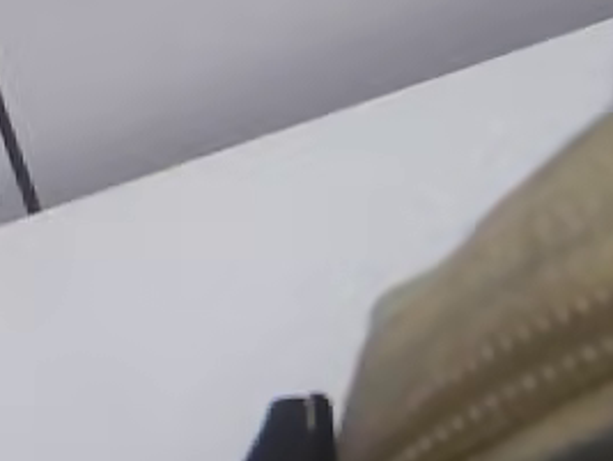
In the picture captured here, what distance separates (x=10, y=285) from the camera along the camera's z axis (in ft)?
1.281

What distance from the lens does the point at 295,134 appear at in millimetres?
440

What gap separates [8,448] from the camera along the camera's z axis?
0.328 metres

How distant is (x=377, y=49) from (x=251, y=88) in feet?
0.203

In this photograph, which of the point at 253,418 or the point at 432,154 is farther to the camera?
the point at 432,154

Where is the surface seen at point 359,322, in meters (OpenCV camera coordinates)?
(0.016, 0.028, 0.347)

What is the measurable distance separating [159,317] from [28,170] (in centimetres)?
11.6

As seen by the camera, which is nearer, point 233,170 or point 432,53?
point 233,170

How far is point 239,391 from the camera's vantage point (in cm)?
33.2

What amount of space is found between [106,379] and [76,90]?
14.1 cm

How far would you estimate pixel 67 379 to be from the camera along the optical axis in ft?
1.139

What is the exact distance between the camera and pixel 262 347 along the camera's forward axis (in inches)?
13.59

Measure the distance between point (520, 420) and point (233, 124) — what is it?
0.403 metres

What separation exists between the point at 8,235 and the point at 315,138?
0.393 ft

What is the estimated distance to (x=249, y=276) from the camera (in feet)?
1.225

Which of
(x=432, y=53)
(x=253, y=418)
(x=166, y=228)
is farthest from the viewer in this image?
(x=432, y=53)

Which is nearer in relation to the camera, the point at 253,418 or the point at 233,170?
the point at 253,418

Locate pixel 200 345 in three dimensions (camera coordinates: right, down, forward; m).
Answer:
(-0.033, 0.035, 0.351)

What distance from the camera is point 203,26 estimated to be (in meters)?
0.450

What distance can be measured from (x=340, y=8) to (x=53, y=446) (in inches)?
9.16

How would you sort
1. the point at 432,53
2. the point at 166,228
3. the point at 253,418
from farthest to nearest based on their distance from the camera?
1. the point at 432,53
2. the point at 166,228
3. the point at 253,418

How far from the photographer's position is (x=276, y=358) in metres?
0.340

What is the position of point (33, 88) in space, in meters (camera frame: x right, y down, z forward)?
(-0.104, -0.054, 0.430)
